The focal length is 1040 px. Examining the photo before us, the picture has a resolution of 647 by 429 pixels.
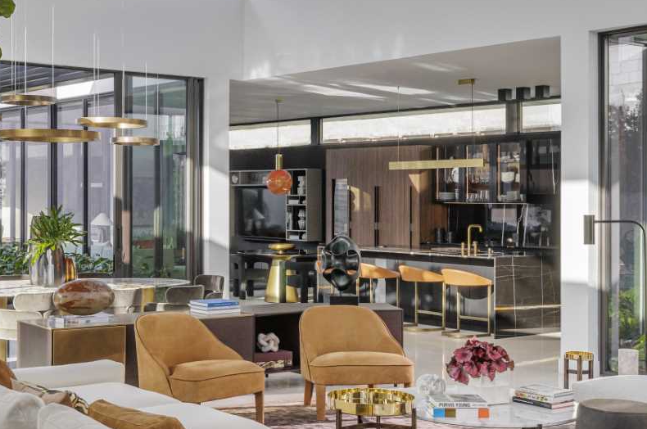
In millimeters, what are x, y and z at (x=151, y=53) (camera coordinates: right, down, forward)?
(-1999, -1854, 11920)

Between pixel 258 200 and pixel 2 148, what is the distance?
16.4 ft

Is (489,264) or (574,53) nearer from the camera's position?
(574,53)

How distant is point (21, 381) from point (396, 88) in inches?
363

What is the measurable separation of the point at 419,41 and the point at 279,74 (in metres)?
2.26

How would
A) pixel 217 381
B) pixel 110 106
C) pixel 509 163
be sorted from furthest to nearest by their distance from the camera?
pixel 509 163 → pixel 110 106 → pixel 217 381

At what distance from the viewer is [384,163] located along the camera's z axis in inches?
631

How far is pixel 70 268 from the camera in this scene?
27.5 feet

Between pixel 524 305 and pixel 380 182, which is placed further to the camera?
pixel 380 182

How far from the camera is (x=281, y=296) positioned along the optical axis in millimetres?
8475

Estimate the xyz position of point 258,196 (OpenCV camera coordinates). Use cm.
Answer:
(-113, -31, 1772)

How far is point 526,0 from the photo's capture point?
9567 mm

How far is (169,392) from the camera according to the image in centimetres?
633

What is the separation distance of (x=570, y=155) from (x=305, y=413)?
3563 mm

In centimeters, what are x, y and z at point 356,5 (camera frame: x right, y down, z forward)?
(33, -220, 1111)

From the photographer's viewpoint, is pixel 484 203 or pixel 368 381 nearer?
pixel 368 381

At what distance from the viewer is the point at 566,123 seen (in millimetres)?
9190

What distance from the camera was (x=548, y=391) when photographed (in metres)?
5.65

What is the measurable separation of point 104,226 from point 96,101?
1.47 meters

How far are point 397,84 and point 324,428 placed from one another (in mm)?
7122

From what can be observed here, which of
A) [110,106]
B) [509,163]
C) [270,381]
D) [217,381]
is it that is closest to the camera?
[217,381]

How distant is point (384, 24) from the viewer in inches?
426

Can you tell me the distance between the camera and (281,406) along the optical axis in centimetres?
754
